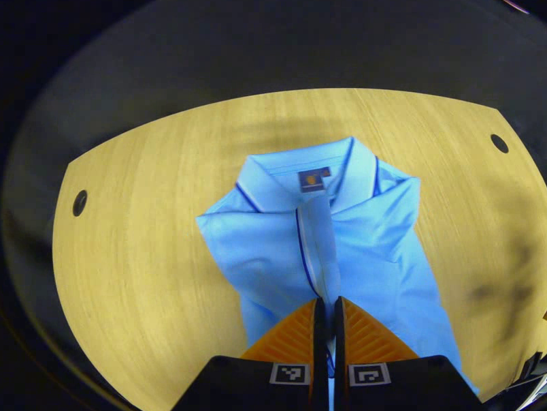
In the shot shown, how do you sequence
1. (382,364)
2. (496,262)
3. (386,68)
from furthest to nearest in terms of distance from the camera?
1. (386,68)
2. (496,262)
3. (382,364)

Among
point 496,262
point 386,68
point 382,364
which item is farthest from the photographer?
point 386,68

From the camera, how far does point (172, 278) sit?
0.249 metres

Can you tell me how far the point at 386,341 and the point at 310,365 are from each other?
0.041m

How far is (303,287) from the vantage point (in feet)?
0.650

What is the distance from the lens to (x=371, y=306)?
0.616 feet

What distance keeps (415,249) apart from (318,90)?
331 mm

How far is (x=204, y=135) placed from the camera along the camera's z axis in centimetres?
33.0

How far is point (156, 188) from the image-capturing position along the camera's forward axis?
12.04 inches

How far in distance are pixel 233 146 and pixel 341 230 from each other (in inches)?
8.06

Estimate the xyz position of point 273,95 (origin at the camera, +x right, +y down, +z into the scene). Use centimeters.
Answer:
(-1.3, -21.5, 33.7)

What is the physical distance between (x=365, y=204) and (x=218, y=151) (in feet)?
0.733

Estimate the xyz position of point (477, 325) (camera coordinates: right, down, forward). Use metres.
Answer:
(0.263, 0.189, 0.151)

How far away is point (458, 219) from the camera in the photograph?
0.217 m

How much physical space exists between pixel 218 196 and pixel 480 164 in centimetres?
43.0

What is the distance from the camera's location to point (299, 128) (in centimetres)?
30.1

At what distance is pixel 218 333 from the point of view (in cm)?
21.4

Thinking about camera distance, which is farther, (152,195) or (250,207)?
(152,195)

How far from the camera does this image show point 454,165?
0.816ft

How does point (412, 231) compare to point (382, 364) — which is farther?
point (412, 231)

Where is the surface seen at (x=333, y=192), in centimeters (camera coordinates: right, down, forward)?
(6.9, -1.8, 24.6)

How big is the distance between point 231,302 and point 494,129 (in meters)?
0.633
